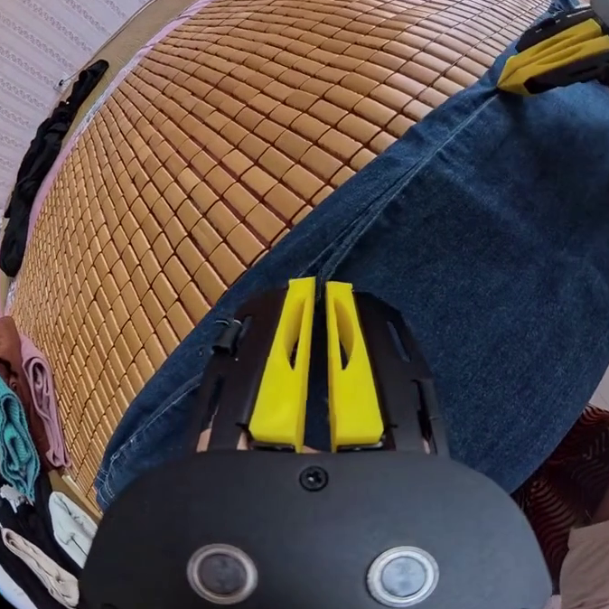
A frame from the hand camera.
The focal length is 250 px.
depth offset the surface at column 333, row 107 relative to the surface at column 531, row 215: 0.078 m
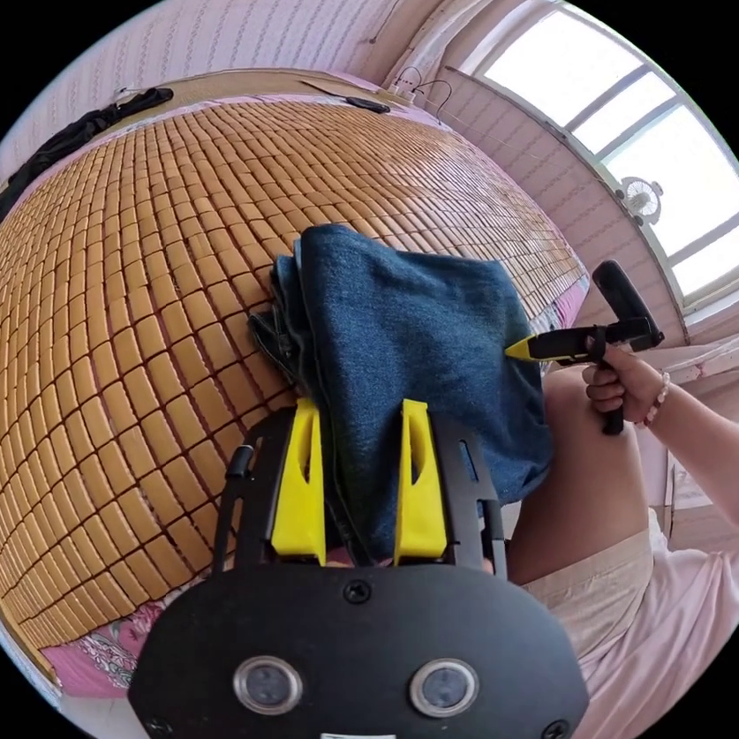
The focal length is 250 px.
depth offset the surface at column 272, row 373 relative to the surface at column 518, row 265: -0.275 m
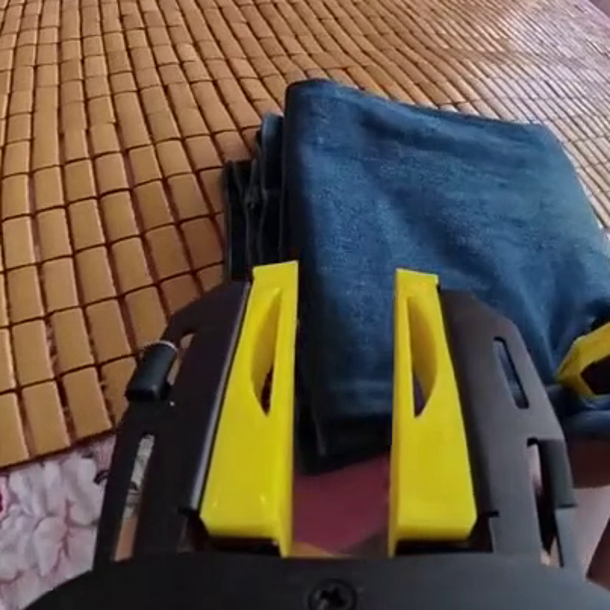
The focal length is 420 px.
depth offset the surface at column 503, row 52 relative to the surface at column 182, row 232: 0.269 m
